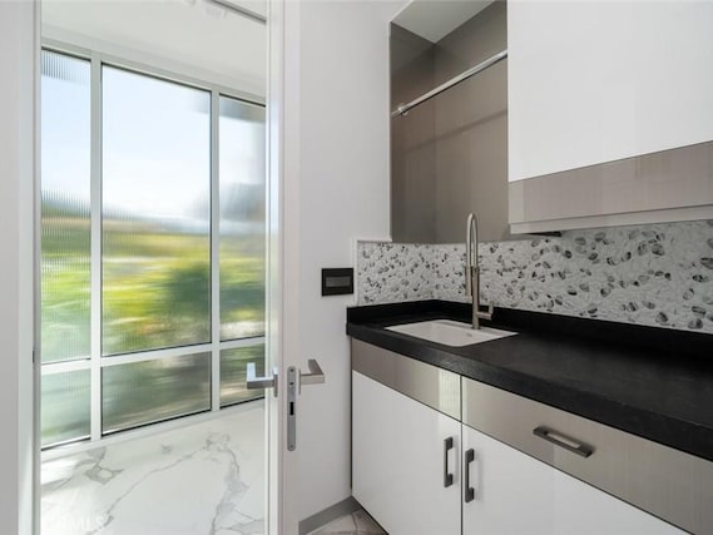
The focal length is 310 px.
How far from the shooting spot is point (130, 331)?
6.94ft

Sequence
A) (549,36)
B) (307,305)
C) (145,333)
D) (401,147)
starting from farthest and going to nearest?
(145,333), (401,147), (307,305), (549,36)

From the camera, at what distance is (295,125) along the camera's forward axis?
608 mm

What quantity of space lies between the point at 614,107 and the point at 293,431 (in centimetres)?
118

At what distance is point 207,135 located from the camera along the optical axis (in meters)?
2.38

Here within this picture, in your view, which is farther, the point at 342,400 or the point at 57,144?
the point at 57,144

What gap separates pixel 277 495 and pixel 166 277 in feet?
6.78

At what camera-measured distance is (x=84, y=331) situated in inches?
77.4

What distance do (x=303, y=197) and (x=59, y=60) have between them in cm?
198

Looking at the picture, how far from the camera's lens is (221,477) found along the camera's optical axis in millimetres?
1740

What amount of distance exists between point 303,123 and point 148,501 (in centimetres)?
203

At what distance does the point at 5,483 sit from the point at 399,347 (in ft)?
3.75

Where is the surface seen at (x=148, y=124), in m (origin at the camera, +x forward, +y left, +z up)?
(2.15, 1.49, 1.02)

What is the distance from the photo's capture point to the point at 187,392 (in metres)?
2.32

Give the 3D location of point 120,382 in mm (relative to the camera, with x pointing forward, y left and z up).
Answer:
(2084, 1646, -803)

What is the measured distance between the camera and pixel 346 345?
1.53 meters

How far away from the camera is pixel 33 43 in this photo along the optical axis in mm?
781

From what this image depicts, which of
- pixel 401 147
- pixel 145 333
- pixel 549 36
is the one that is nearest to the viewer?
pixel 549 36

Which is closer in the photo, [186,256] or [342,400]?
[342,400]

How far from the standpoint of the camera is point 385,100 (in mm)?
1693

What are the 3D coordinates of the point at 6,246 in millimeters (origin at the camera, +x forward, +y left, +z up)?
(707, 844, 51)

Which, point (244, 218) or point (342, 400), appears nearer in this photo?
point (342, 400)

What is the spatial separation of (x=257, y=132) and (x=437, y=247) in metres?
1.79
